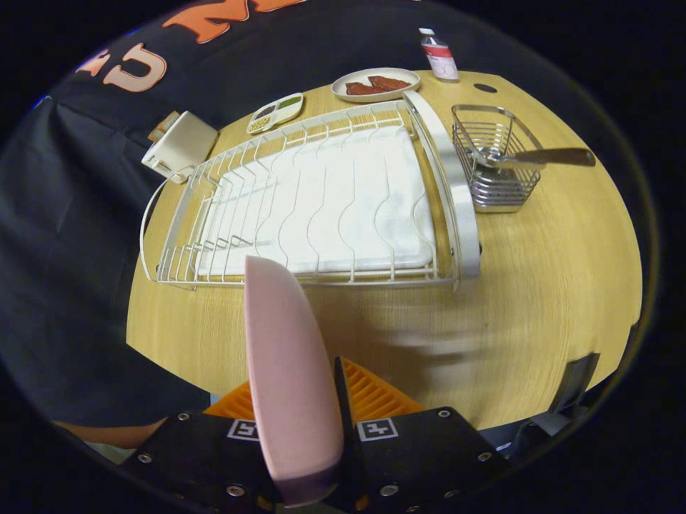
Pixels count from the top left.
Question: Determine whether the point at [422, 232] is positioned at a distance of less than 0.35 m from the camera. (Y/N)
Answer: Y.

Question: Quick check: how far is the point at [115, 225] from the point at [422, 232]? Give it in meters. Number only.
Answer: 1.105

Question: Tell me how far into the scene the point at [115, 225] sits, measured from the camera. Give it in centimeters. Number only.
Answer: 62.1

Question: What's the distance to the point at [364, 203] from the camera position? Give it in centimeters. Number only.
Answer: 27.9

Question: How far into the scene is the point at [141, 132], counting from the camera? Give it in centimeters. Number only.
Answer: 55.0

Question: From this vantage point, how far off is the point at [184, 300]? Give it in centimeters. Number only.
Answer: 35.0

